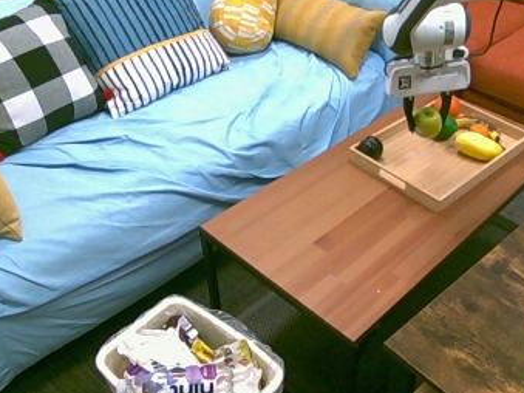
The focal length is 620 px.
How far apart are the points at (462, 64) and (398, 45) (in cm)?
24.0
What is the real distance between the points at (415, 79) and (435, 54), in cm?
7.6
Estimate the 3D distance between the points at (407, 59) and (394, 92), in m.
0.077
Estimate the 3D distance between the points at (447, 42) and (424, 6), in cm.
15.4
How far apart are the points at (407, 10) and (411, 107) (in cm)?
31.2
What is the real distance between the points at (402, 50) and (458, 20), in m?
0.126
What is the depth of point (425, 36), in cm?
123.5
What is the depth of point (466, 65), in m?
1.411
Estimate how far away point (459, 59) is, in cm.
139.7
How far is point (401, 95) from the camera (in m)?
1.411
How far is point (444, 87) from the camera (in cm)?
142.8
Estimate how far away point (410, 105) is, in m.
1.436
